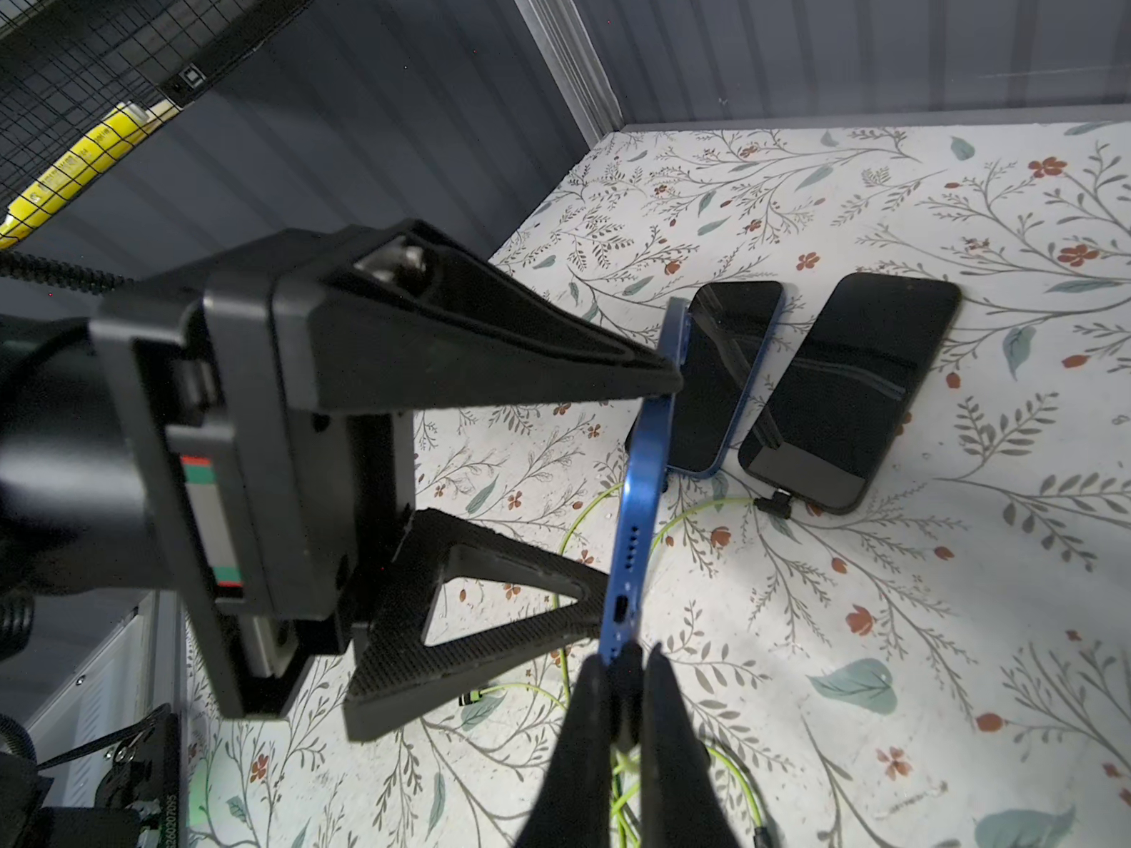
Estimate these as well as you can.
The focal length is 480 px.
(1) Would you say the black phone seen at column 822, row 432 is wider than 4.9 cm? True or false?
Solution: true
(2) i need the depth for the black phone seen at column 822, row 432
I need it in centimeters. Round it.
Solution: 27 cm
